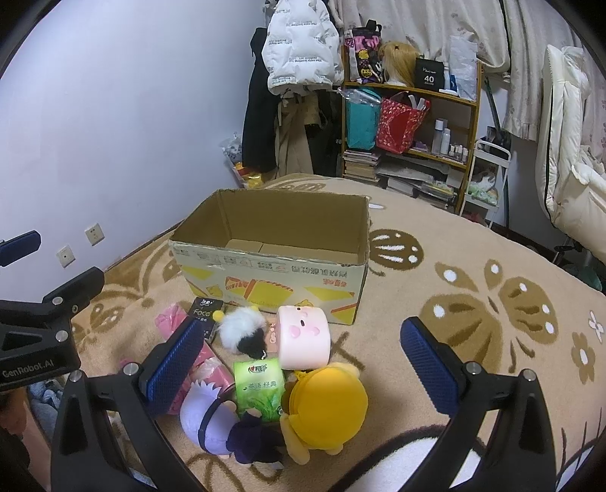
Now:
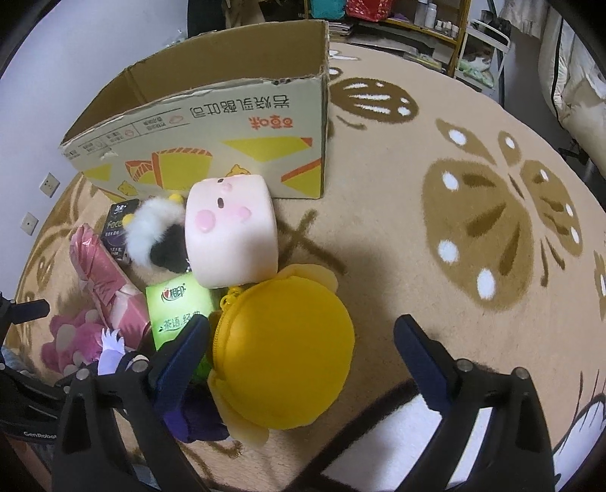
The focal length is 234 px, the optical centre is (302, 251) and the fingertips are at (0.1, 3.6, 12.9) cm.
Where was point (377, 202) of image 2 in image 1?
[387, 327]
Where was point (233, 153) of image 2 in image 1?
[306, 293]
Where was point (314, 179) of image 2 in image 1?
[350, 314]
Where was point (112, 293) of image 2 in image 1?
[202, 360]
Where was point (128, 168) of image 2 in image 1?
[226, 280]
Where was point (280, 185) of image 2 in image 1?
[329, 315]
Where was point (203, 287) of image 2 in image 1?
[280, 368]
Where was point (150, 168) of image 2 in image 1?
[245, 286]
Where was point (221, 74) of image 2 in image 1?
[294, 227]
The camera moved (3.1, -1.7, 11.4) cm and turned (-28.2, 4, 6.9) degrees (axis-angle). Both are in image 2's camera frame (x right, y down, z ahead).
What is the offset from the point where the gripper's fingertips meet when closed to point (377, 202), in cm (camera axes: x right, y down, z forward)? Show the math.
In image 1: (387, 327)
Lens distortion: small
With the camera's turn undone = (387, 327) rotated by (28.2, -4, -6.9) degrees = (368, 199)
Shift in x = 368 - 377 = -9 px, too small to triangulate
Depth ≈ 18.8 cm
Right of the camera ≈ 6.3 cm
Down from the camera ≈ -4.1 cm
From the fingertips = (right, down, depth) - fingertips = (6.3, -4.1, 18.8) - (0.1, 3.6, 12.9) = (6.2, -7.7, 5.9) cm
Between the fingers? no
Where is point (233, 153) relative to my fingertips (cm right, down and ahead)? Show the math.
In image 1: (306, 293)
Lens distortion: too large to triangulate
Depth ≈ 14.2 cm
Right of the camera ≈ -4.6 cm
Down from the camera ≈ -6.5 cm
From the fingertips = (right, down, depth) - fingertips = (-4.6, -6.5, 14.2) - (0.1, 3.6, 12.9) = (-4.7, -10.1, 1.3) cm
Between the fingers? no
